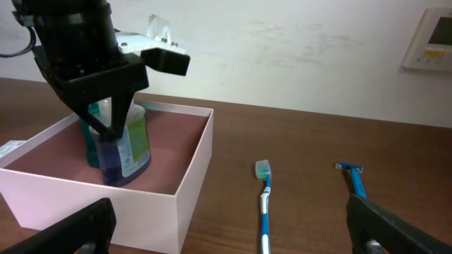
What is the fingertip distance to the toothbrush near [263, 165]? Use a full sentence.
The straight-line distance between the gripper tips and the toothbrush near [263, 165] is 11.3in.
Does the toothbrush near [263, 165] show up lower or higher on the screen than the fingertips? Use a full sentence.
In the picture, the toothbrush near [263, 165] appears higher than the fingertips.
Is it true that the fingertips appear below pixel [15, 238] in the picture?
No.
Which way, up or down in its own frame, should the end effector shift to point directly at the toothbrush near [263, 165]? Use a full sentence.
In the gripper's frame, pointing straight at the toothbrush near [263, 165] requires the gripper to move down.
